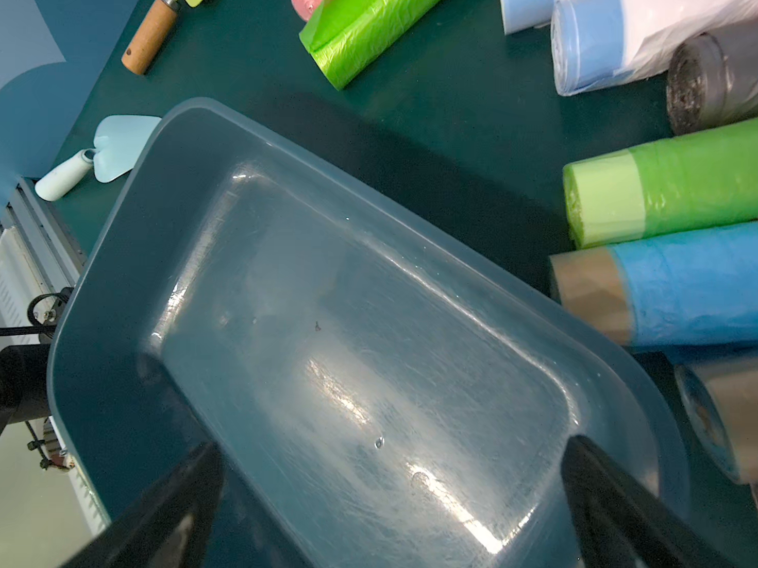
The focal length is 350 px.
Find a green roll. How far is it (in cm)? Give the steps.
Position in the image: (623, 189)
Edges: (715, 128), (732, 223)
Size in the image = √((732 − 715)² + (223 − 128)²) = 97 px
Physical size ≈ 4.1 cm
Distance = focal length × physical size / size in the image = 350 × 4.1 / 97 = 14.8 cm
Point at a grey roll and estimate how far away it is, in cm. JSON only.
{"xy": [750, 58], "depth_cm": 14.9}
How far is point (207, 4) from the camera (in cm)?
37.3
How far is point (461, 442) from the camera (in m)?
0.210
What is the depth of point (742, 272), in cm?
14.1
